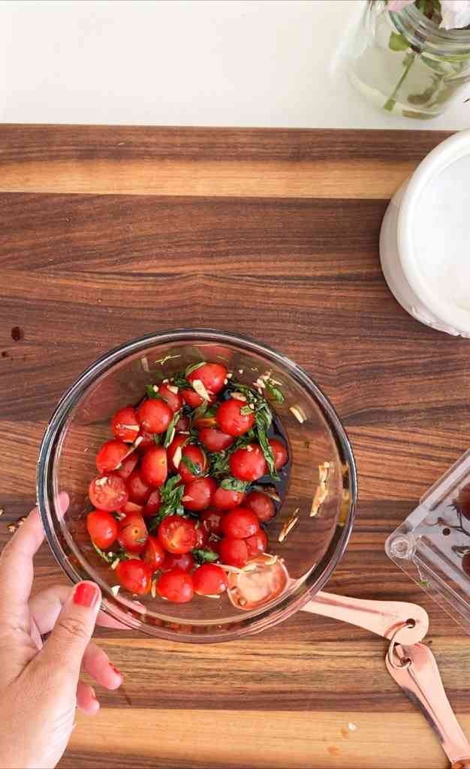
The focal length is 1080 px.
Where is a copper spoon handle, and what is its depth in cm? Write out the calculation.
Location: (373, 616)
Edges: (305, 604), (427, 627)
Span in pixels = √((427 − 305)² + (627 − 604)²) = 124 px
True span ≈ 7.6 cm
Depth = focal length × true span / span in pixels = 1080 × 7.6 / 124 = 66.2 cm
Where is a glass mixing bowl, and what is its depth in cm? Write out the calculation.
Location: (300, 495)
Edges: (51, 423), (348, 535)
Span in pixels = √((348 − 51)² + (535 − 423)²) = 317 px
True span ≈ 18.7 cm
Depth = focal length × true span / span in pixels = 1080 × 18.7 / 317 = 63.7 cm
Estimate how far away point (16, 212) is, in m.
0.666
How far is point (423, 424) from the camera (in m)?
0.671
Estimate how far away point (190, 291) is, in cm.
66.6
